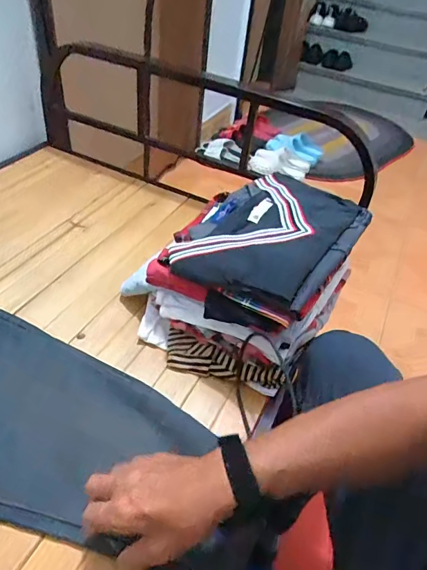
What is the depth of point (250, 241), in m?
0.634
